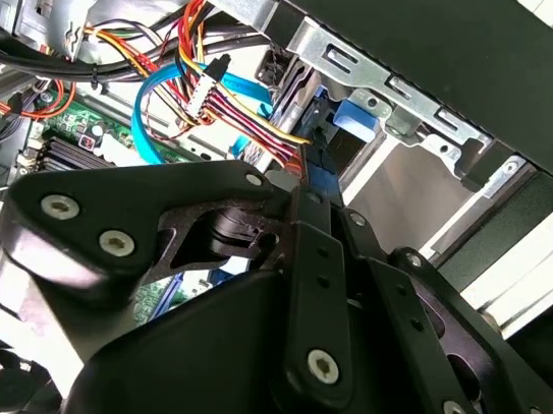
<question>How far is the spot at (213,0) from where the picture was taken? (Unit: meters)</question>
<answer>I'd estimate 0.127 meters.</answer>
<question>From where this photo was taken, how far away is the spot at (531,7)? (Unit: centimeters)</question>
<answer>27.8 centimeters.</answer>
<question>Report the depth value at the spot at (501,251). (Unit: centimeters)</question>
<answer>Around 17.0 centimeters.</answer>
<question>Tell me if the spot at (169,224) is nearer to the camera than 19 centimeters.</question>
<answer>Yes</answer>
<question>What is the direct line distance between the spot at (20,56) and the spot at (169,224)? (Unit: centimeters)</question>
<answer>About 19.3 centimeters, straight-line.</answer>
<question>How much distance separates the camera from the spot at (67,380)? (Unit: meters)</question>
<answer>It's about 0.067 meters away.</answer>
